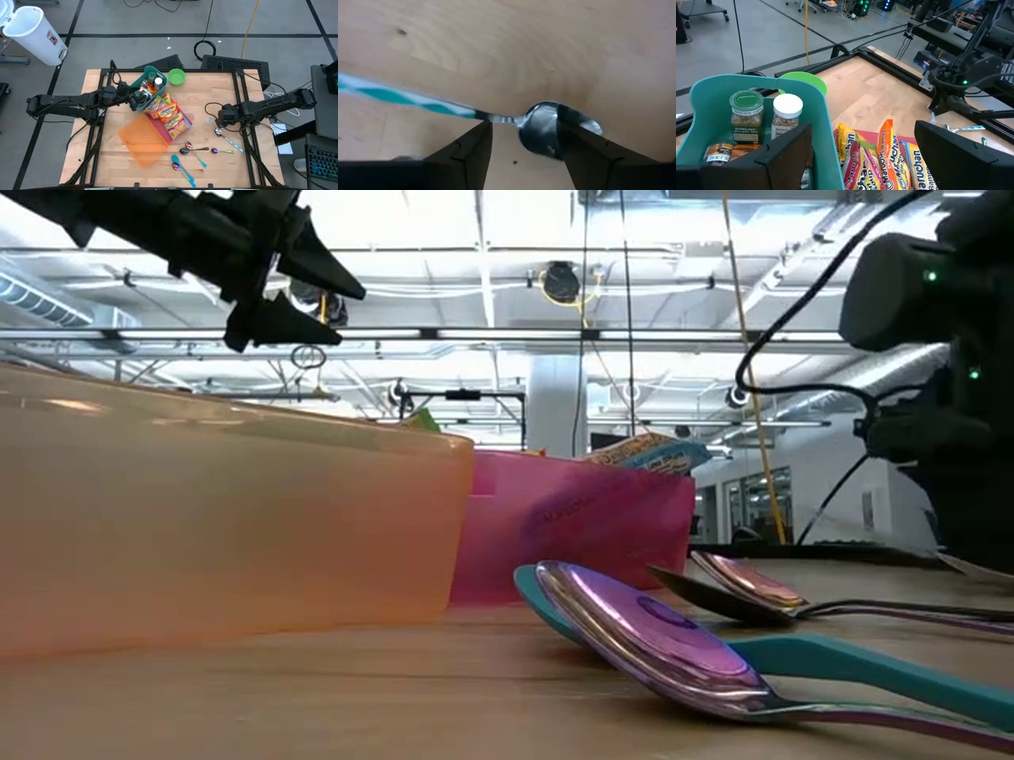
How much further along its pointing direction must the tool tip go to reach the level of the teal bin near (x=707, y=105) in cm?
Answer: 14.0
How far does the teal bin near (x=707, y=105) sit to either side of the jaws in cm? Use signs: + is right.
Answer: -22.1
